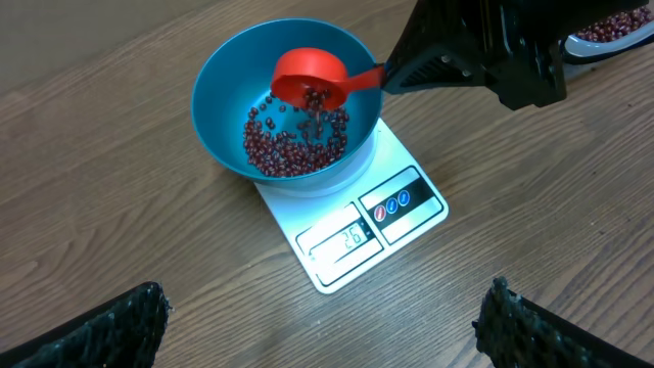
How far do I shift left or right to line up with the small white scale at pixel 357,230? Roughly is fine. Right 28 millimeters
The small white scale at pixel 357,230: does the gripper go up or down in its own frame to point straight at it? Down
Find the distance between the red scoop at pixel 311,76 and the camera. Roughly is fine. 249 millimeters
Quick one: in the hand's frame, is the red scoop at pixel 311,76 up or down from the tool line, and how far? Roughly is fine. Up 36 millimeters
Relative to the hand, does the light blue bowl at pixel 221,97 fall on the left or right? Left
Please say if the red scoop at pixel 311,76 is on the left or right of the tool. Left
